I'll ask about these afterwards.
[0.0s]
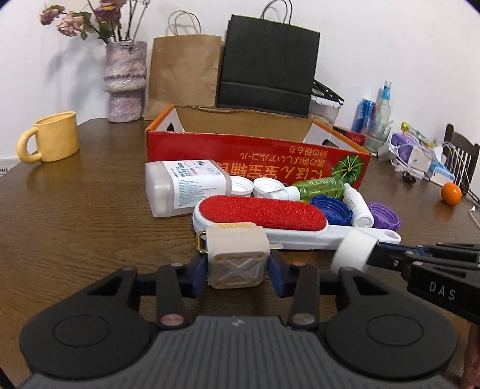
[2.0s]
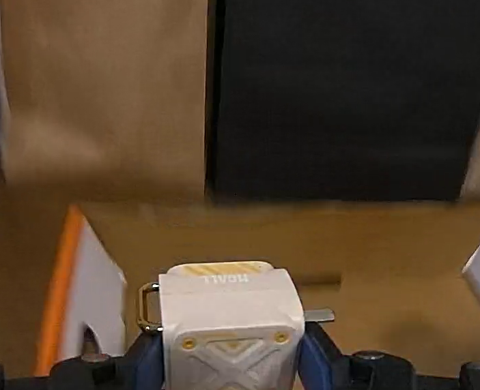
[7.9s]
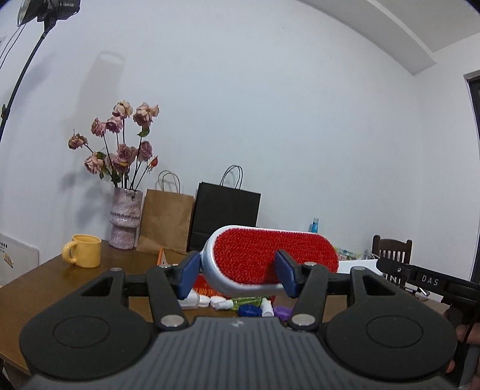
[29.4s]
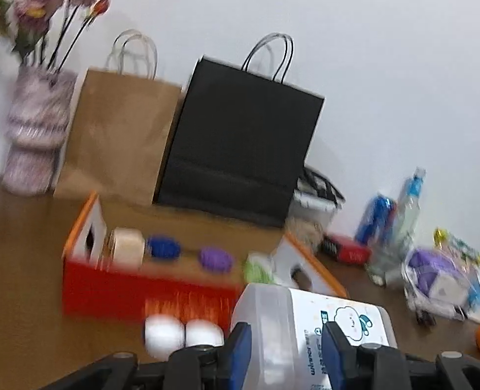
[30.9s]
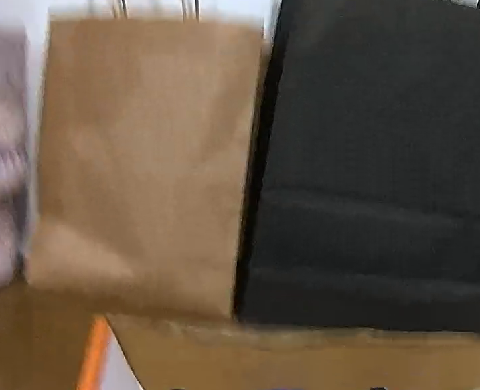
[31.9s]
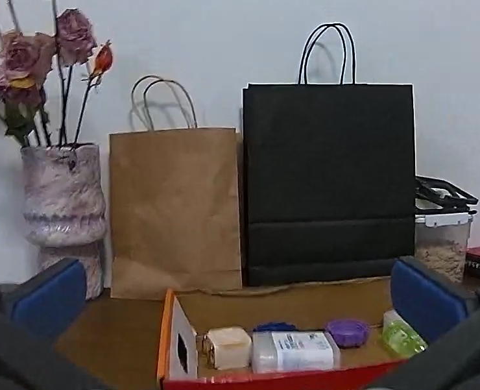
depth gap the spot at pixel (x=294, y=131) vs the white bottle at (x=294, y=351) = 23.1 cm.
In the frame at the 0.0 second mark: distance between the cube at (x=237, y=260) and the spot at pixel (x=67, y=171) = 32.4 cm.
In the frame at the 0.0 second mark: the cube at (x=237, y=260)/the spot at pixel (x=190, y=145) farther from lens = The spot at pixel (x=190, y=145).
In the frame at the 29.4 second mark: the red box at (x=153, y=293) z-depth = 35.3 cm.
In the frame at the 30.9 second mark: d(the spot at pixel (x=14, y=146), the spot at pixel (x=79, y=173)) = 6.7 cm.
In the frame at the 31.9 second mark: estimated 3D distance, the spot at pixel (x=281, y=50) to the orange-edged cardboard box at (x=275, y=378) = 56.7 cm.
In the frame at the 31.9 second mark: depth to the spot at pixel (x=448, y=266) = 72.8 cm.
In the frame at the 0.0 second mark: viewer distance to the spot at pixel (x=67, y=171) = 28.4 cm.
